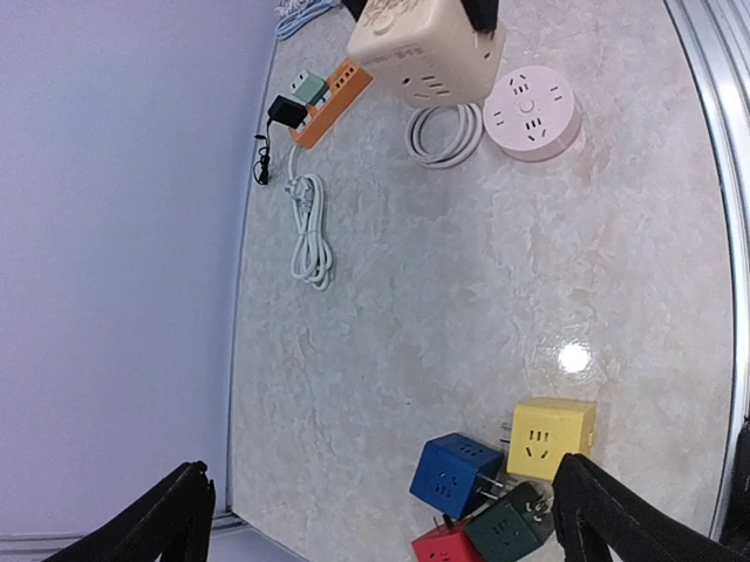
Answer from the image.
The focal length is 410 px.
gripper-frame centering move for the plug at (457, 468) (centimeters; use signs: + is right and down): (+7, +21)
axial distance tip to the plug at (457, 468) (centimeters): 16
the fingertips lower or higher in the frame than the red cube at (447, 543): higher
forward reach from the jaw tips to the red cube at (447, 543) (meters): 0.12
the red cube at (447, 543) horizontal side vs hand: right
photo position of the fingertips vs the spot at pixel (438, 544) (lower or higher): higher
